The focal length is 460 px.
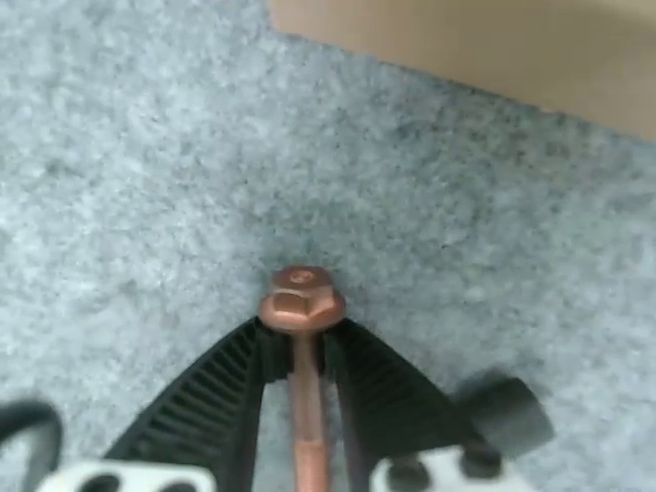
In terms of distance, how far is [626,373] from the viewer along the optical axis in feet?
0.449

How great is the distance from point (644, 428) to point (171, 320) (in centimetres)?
14.6

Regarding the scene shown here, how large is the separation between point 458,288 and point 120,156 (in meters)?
0.090

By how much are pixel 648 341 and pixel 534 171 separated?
0.213 ft

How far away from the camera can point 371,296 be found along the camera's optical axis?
122 mm

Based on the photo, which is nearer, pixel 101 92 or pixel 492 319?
pixel 101 92

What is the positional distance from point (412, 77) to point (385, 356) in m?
0.064

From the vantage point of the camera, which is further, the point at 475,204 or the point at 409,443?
the point at 475,204

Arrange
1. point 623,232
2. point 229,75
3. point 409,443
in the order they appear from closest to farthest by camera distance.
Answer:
point 409,443, point 229,75, point 623,232

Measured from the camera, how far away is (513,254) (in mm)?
122

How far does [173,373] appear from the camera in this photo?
0.123 meters

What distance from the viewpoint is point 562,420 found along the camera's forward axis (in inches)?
5.50

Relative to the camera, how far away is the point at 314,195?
11.2 centimetres

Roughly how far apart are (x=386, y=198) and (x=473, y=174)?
2.2cm

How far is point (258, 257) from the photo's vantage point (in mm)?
115

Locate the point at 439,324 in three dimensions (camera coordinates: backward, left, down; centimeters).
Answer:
(-12.6, -3.1, 2.1)

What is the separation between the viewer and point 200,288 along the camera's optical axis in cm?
11.6

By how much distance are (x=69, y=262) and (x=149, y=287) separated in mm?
19

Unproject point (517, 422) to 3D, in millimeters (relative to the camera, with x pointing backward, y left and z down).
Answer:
(-119, -49, 45)

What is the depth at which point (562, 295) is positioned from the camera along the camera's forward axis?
5.00 inches

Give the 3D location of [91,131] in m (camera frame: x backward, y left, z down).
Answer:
(-0.103, 0.052, -0.025)

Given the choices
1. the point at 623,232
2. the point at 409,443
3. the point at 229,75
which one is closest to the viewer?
the point at 409,443

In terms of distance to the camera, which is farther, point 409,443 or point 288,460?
point 288,460
